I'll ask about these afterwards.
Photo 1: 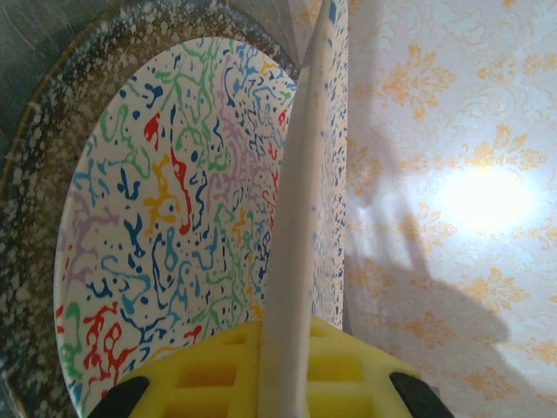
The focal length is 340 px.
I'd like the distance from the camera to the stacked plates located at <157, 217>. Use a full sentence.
The distance between the camera and the stacked plates located at <157, 217> comes out to 15.7cm.
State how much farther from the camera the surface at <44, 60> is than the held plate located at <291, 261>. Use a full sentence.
The front-to-back separation from the held plate located at <291, 261> back to the surface at <44, 60> is 5.8cm.
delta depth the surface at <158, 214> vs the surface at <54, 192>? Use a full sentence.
The difference in camera distance, the surface at <158, 214> minus the surface at <54, 192>, is 3.7cm.
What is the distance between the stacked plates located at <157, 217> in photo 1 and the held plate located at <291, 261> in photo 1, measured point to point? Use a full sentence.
Taking depth into account, the stacked plates located at <157, 217> in photo 1 and the held plate located at <291, 261> in photo 1 are 10.3cm apart.
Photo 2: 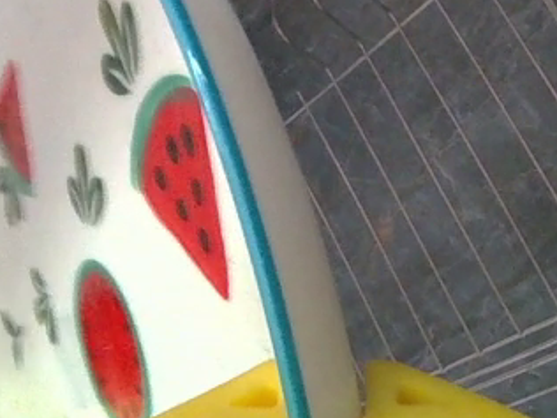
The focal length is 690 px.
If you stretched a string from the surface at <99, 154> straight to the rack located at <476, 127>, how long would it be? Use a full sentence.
The distance of the surface at <99, 154> from the rack located at <476, 127> is about 31.3cm.
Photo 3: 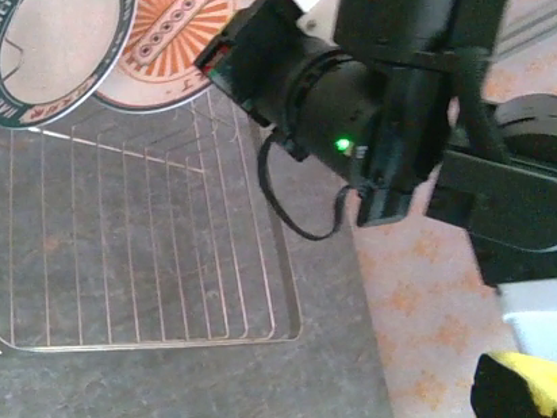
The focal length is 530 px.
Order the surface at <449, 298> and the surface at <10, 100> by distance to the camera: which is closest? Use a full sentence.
Of the surface at <449, 298> and the surface at <10, 100>, the camera is closer to the surface at <10, 100>.
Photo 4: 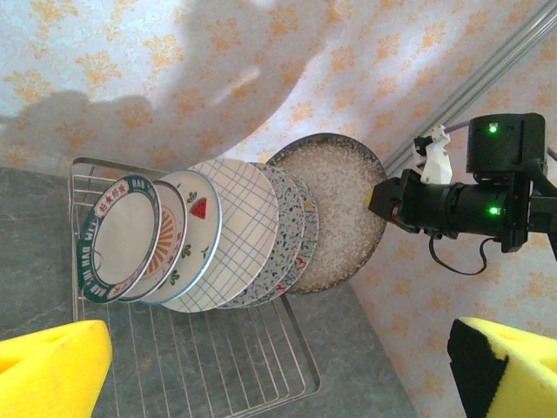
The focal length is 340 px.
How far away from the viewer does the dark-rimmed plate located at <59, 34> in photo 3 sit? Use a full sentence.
Looking through the camera, the dark-rimmed plate located at <59, 34> in photo 3 is about 42.3cm away.
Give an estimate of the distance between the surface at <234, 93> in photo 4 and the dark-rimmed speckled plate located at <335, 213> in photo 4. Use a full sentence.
As the crow flies, the surface at <234, 93> in photo 4 to the dark-rimmed speckled plate located at <335, 213> in photo 4 is 27.3cm.
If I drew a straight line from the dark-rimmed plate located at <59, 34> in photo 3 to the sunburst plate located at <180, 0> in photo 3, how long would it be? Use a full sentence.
The sunburst plate located at <180, 0> in photo 3 lies at a distance from the dark-rimmed plate located at <59, 34> in photo 3 of about 10.6cm.
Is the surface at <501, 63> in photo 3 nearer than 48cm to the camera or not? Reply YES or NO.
NO
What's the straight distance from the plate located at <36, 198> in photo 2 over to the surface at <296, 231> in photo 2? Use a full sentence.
From the plate located at <36, 198> in photo 2 to the surface at <296, 231> in photo 2 it is 13.6cm.
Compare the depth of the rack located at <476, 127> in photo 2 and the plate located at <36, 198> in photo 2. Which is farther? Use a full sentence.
Ranking the rack located at <476, 127> in photo 2 and the plate located at <36, 198> in photo 2 by depth, the farther comes out as the rack.
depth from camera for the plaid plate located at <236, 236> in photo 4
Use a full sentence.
The distance from the camera to the plaid plate located at <236, 236> in photo 4 is 51.0cm.
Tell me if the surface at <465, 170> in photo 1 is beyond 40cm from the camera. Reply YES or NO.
NO
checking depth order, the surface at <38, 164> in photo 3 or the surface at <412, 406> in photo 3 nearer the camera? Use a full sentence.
The surface at <38, 164> in photo 3 and the surface at <412, 406> in photo 3 differ in depth, and the closer of them is the surface at <38, 164> in photo 3.
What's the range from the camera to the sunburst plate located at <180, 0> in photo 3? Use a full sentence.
Relative to the camera, the sunburst plate located at <180, 0> in photo 3 sits at a depth of 42.3cm.
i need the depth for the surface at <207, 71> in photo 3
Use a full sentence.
Seen from the camera, the surface at <207, 71> in photo 3 lies at a depth of 30.6cm.
